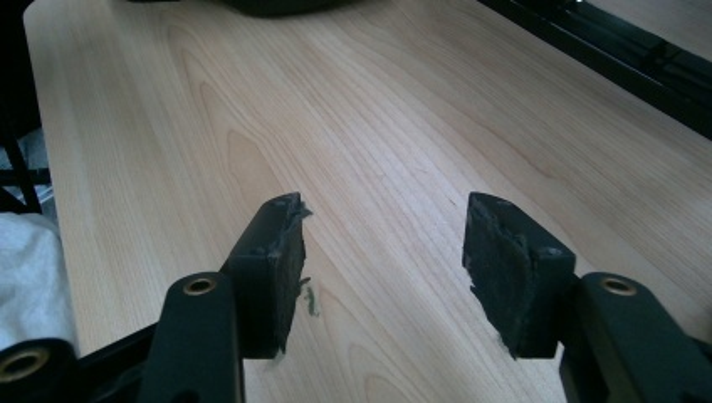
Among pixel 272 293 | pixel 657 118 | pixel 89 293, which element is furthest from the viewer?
pixel 89 293

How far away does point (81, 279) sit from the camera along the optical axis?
21.5 cm

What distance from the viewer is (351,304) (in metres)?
0.176

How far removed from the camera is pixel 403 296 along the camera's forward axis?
0.173m

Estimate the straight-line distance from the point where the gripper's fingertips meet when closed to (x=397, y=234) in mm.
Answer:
77

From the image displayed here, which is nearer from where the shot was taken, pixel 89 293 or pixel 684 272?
pixel 684 272

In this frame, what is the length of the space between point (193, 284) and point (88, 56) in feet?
1.160

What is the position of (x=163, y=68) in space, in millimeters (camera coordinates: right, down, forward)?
(-153, -106, 289)

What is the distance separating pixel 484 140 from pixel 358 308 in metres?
0.114

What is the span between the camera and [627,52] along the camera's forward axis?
0.647ft

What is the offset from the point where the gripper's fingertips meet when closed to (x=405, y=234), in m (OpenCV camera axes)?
(0.017, 0.010, 0.075)

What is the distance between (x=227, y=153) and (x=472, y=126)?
152 mm

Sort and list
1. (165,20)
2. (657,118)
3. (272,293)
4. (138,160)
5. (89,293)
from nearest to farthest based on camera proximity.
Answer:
1. (272,293)
2. (657,118)
3. (89,293)
4. (138,160)
5. (165,20)

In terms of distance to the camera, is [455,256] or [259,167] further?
[259,167]

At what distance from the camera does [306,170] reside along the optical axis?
8.53 inches

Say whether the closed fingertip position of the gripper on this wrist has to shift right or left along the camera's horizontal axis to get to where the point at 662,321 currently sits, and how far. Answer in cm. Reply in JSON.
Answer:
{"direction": "right", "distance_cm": 4.1}

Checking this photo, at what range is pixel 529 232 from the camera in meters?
0.078

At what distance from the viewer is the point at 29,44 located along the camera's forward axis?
0.349 meters

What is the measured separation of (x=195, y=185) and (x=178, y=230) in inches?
1.21

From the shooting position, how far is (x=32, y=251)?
23.6cm

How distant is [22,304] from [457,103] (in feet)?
0.923

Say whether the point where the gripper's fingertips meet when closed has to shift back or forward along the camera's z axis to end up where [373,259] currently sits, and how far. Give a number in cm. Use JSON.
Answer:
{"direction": "forward", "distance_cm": 7.2}

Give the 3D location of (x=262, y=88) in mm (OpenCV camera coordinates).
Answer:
(-65, -79, 256)

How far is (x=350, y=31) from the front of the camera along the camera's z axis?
26.5 centimetres

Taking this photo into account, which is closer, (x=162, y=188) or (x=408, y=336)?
(x=408, y=336)

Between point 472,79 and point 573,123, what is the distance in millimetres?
62

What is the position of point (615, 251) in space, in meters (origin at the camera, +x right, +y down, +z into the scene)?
(0.117, 0.023, 0.163)
